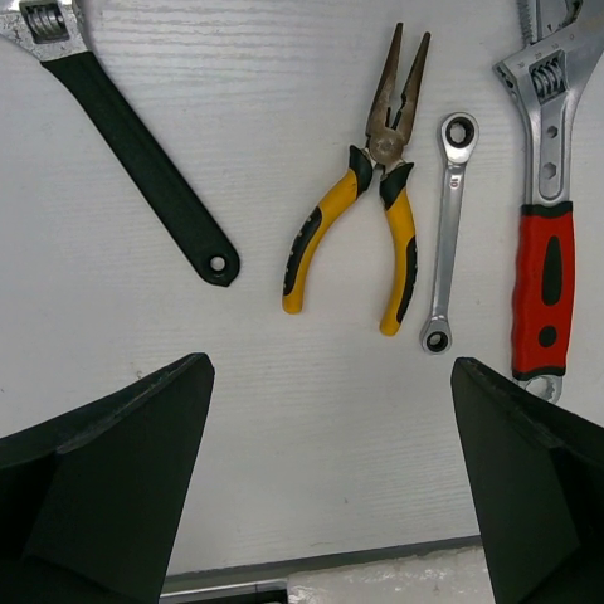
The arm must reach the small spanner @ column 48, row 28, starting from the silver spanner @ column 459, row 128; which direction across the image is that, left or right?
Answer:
Left.
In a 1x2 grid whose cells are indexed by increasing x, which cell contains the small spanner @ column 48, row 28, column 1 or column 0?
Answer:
Column 0.
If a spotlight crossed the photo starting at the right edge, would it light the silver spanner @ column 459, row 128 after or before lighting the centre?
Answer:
Before.
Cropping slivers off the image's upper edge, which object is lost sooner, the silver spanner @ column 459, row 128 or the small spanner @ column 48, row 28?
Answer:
The small spanner.
